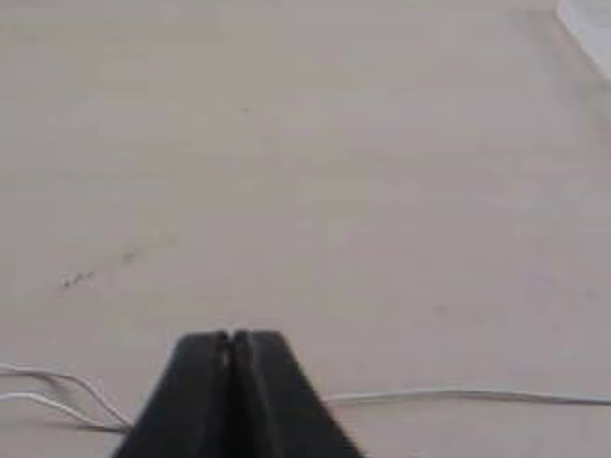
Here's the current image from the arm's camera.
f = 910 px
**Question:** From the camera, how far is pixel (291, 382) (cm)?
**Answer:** 10.2 cm

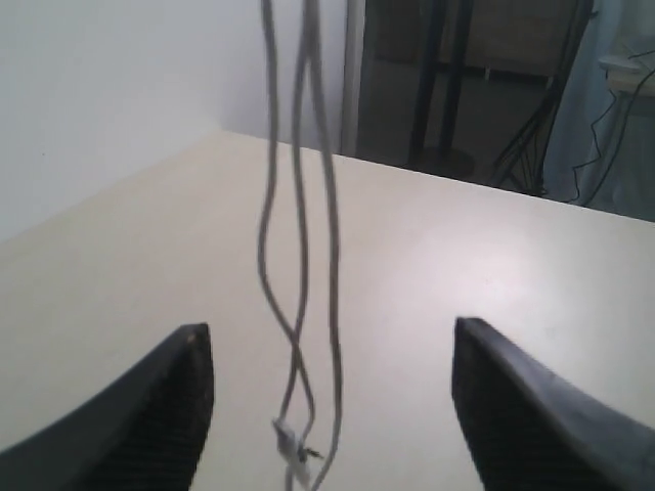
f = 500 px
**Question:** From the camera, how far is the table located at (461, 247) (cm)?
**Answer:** 59.8 cm

